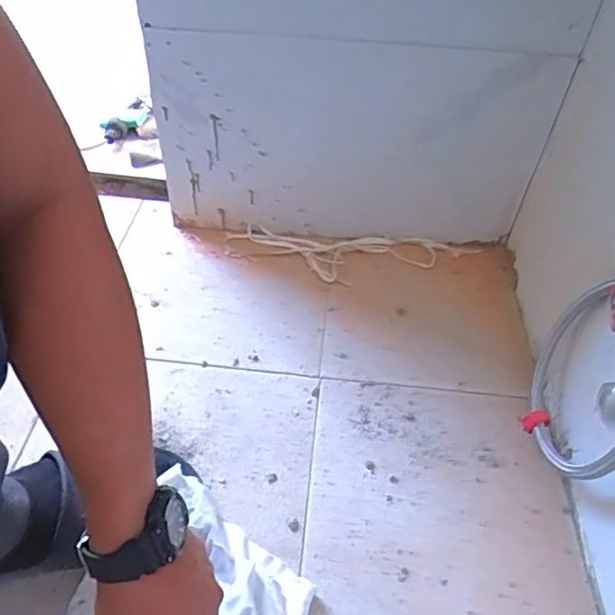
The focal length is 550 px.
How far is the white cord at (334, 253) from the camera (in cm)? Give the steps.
Endpoints: (233, 233), (478, 253)
Physical size ~ 34.4 cm
Apparent size = sqrt((478 - 233)**2 + (253 - 233)**2) = 246 px
Depth = focal length * physical size / apparent size = 550 * 34.4 / 246 = 76.9 cm
